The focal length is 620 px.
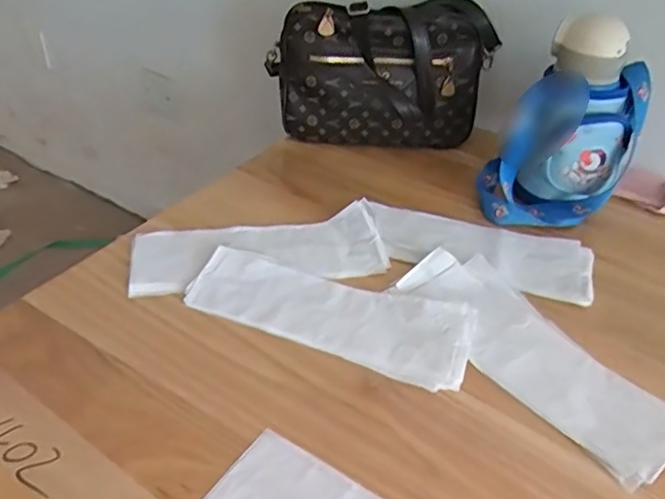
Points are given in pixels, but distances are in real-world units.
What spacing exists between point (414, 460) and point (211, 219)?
1.176ft

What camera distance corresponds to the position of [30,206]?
1578 millimetres

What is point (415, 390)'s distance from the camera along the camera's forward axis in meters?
0.51

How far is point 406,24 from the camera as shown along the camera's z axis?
72.4 centimetres

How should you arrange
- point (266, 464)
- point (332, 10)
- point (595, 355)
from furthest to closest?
point (332, 10), point (595, 355), point (266, 464)

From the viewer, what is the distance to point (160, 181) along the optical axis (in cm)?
145.7

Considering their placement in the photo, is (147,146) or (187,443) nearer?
(187,443)

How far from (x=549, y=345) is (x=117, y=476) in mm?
371

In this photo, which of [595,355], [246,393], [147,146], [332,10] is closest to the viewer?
[246,393]

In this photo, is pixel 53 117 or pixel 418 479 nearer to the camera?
pixel 418 479

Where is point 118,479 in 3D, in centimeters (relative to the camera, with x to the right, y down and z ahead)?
(-15.2, 16.4, 43.9)

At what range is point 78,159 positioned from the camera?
1561mm

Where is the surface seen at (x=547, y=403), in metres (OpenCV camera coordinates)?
(0.175, 0.125, 0.503)

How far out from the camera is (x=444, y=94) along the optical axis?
0.76 meters

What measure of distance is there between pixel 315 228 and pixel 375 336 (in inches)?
6.30

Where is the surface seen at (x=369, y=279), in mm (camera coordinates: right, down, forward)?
(37, 29, 609)

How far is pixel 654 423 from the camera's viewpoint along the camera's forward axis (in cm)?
48.5

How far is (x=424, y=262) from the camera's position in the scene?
0.62 meters

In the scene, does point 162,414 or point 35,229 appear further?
point 35,229

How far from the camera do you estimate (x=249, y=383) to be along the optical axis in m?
0.51

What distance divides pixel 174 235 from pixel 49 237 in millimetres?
896

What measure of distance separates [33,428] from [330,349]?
24.0cm

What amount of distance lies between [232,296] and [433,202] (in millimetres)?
313
